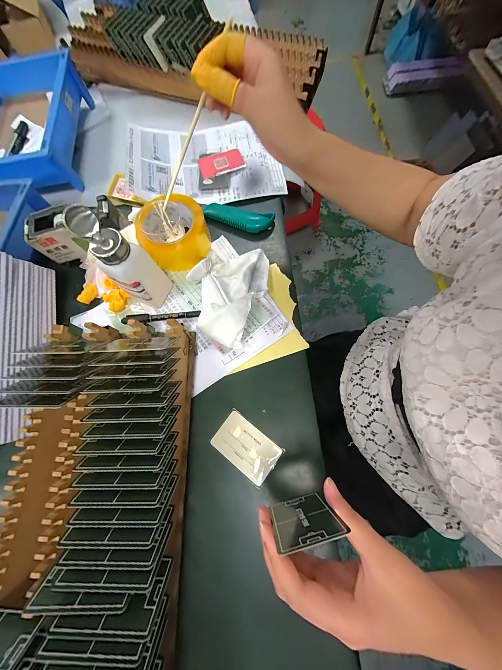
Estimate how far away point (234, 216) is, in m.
0.400
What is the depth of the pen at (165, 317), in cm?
36.6
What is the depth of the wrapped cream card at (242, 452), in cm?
30.5
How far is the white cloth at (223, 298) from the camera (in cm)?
35.6
